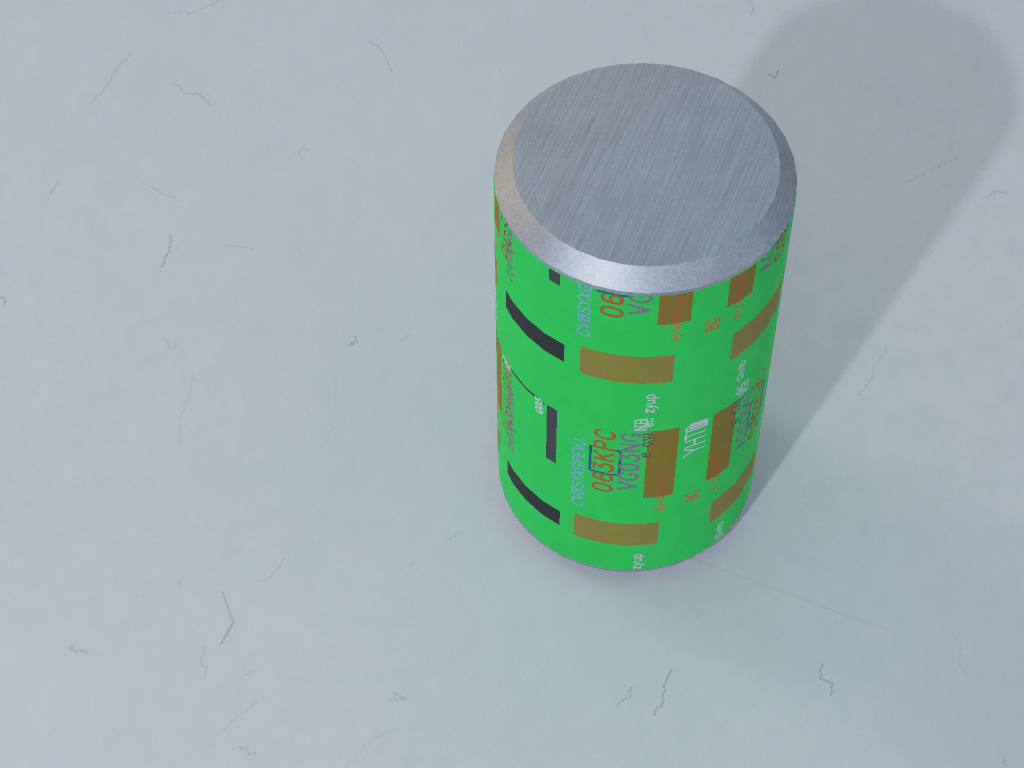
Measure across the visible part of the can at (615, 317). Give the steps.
Physical size ~ 6.4 cm
Opposite edges: (496, 317), (777, 317)
Size in pixels = 777 - 496 = 281 px
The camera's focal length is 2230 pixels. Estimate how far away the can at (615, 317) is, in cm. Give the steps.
Distance from the camera = focal length * physical size / size in pixels = 2230 * 6.4 / 281 = 50.8 cm
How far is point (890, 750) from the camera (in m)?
0.54
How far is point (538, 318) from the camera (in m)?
0.49
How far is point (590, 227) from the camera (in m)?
0.47
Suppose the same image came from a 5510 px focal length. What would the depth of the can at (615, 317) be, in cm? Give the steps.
Distance from the camera = focal length * physical size / size in pixels = 5510 * 6.4 / 281 = 125.5 cm
